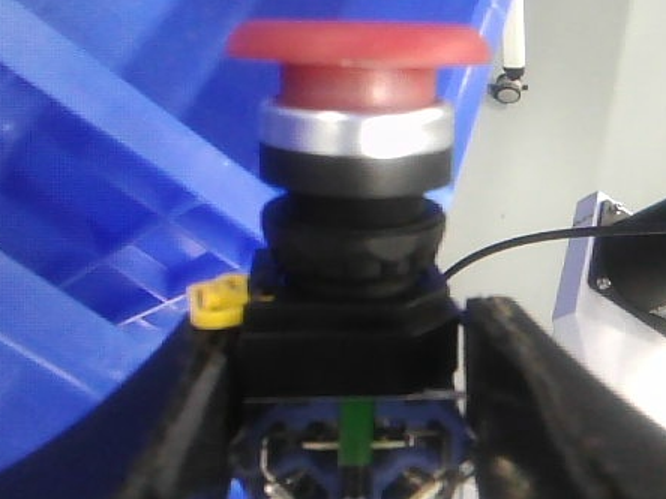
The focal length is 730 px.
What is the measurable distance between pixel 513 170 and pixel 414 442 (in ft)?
4.88

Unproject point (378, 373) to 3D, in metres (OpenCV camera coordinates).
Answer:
(0.007, 0.018, 0.109)

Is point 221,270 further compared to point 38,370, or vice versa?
point 221,270

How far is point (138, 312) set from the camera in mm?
281

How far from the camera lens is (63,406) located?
0.17m

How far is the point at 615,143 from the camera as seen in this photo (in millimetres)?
1738

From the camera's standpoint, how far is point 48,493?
68 mm

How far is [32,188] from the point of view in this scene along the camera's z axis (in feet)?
0.77

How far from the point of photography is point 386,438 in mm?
113

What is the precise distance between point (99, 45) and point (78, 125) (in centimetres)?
20.5

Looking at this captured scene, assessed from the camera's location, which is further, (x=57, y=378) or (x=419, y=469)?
(x=57, y=378)

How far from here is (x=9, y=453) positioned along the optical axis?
272 millimetres

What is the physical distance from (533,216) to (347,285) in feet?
4.85

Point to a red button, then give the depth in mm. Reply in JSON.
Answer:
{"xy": [357, 41], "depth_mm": 92}

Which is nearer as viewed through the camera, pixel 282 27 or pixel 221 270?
pixel 282 27

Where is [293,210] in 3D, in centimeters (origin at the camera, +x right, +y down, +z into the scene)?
(-0.6, -0.6, 10.9)

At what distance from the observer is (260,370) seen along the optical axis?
0.11m

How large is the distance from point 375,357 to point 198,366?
2.6 cm
